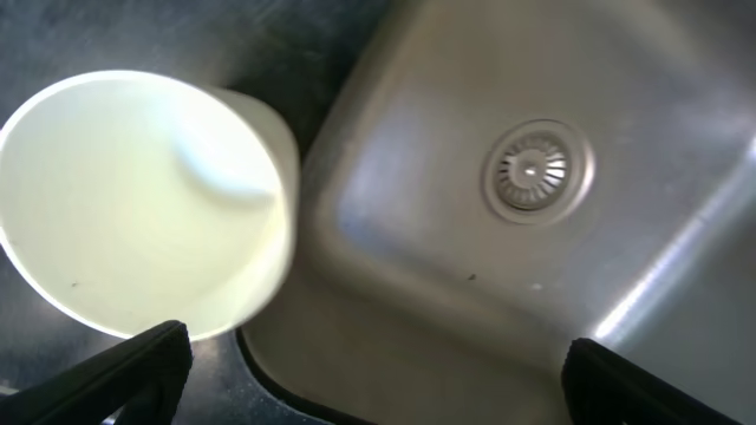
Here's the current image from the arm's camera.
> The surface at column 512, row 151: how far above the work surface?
0.0 cm.
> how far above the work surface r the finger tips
10.2 cm.
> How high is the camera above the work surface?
18.2 cm.
